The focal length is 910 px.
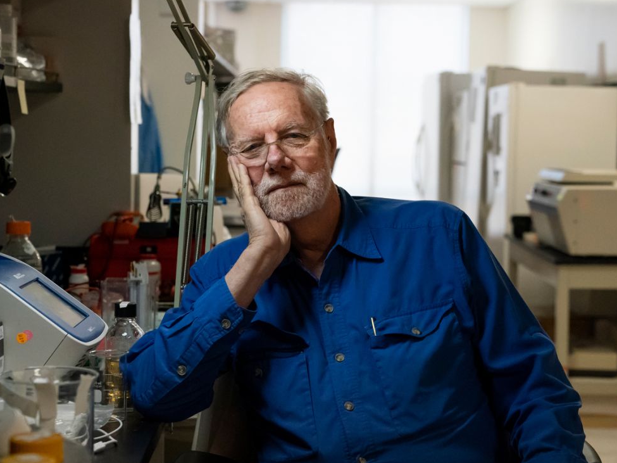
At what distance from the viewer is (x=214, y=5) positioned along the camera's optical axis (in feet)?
28.1

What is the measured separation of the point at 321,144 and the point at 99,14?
122 centimetres

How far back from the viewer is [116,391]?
165 centimetres

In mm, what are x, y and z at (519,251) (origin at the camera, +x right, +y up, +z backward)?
(1178, -113, -5056)

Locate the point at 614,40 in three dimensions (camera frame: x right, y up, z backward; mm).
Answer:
(1940, 1206, -5763)

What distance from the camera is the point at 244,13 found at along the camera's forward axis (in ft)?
28.3

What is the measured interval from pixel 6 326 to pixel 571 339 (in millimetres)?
3566

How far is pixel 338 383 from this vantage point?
159 centimetres

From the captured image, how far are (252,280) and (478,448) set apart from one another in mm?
494

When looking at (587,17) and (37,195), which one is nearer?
(37,195)

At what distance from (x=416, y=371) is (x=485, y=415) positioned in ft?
0.53

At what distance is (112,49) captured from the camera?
2695 millimetres

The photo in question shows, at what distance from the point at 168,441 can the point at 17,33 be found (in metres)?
1.29

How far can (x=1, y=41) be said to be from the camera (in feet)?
7.53

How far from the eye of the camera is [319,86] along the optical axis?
1.86 meters

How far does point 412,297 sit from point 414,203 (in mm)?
238

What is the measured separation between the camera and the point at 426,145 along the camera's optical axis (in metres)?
7.35

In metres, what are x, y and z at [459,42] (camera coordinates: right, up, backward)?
(1.47, 1.84, -8.85)

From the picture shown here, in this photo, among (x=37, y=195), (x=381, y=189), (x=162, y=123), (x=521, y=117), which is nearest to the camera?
(x=37, y=195)

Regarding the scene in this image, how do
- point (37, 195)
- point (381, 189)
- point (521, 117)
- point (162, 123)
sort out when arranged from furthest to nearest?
point (381, 189) > point (521, 117) > point (162, 123) > point (37, 195)

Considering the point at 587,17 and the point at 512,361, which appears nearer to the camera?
the point at 512,361

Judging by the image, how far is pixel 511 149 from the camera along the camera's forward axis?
17.9ft

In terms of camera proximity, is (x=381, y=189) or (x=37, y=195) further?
(x=381, y=189)
